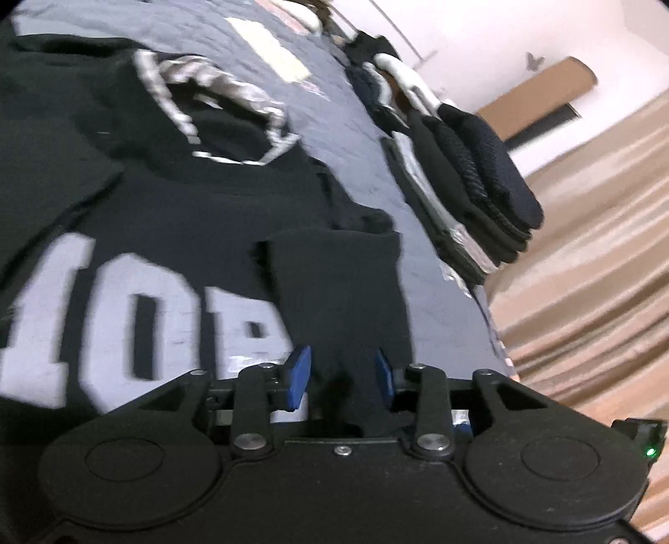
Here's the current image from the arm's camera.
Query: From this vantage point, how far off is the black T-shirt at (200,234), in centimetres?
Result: That's 16.3 centimetres.
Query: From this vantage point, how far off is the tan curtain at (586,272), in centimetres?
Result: That's 107.5 centimetres.
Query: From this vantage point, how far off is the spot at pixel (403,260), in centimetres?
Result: That's 40.3 centimetres.
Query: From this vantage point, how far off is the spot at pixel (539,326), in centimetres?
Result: That's 116.5 centimetres.
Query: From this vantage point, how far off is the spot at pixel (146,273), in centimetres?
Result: That's 12.6 centimetres.
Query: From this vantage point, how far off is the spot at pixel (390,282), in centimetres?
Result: That's 26.0 centimetres.
